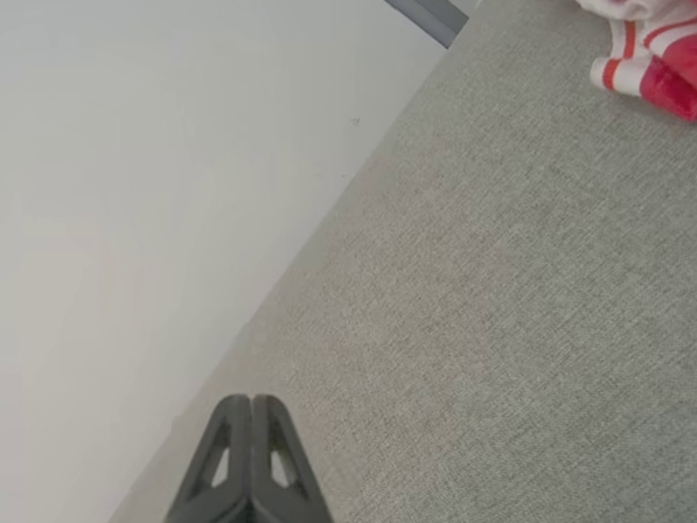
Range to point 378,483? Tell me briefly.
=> The distance from the camera to point 378,483 is 228 millimeters.
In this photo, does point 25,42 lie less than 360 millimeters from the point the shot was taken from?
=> No
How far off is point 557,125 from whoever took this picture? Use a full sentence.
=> The distance from the camera to point 557,125 comes out to 253 millimeters.
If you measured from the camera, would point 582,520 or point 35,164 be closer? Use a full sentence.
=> Of point 582,520 and point 35,164, the shallower in depth is point 582,520.
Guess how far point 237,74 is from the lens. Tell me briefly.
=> Measured from the camera, point 237,74 is 523 millimeters away.
